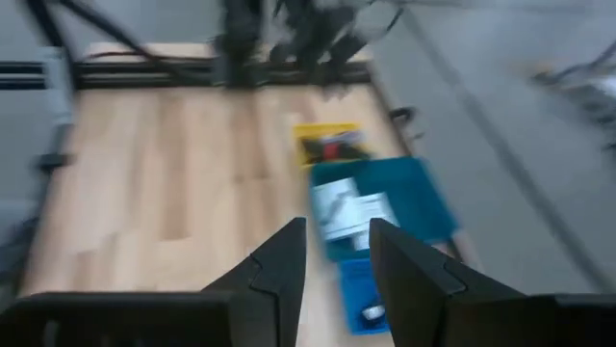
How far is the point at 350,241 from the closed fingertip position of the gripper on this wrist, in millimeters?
505

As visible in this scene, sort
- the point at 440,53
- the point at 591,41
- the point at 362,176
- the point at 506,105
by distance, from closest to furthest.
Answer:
the point at 362,176 → the point at 506,105 → the point at 440,53 → the point at 591,41

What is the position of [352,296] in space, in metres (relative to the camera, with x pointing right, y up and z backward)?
(0.075, -0.208, -0.543)

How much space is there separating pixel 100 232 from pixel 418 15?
11.715 feet

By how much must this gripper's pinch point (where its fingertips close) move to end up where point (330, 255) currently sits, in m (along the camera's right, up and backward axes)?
(0.027, -0.123, -0.447)

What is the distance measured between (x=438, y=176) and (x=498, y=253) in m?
0.54

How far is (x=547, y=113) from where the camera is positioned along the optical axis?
2548 mm

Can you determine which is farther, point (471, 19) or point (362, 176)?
point (471, 19)

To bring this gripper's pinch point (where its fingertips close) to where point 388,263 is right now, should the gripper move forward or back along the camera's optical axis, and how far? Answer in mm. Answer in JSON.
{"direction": "back", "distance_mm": 22}

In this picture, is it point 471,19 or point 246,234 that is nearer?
point 246,234

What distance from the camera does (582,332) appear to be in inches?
1.44

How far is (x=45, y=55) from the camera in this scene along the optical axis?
62.6cm

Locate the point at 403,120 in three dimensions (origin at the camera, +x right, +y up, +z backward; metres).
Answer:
(0.244, 0.142, -0.809)

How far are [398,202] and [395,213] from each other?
1.17 inches

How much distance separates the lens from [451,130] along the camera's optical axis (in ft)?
7.40

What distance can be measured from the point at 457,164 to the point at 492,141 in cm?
43.1

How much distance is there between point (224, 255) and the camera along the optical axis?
54.9 centimetres

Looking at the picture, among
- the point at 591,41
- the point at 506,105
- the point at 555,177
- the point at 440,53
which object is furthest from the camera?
the point at 591,41

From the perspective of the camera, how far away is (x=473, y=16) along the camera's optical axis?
11.170 feet

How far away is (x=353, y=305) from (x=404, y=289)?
0.49m

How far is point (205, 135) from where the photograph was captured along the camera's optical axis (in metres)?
0.70

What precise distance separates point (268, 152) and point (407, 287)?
63.9 centimetres

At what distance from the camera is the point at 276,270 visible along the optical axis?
0.07 meters

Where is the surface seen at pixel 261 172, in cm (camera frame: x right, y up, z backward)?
(-10.2, 0.8, -66.6)

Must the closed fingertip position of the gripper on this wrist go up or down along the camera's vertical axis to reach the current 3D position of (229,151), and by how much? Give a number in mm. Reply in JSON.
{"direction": "up", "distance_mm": 71}

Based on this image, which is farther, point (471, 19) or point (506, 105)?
point (471, 19)

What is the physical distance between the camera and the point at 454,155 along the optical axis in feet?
6.92
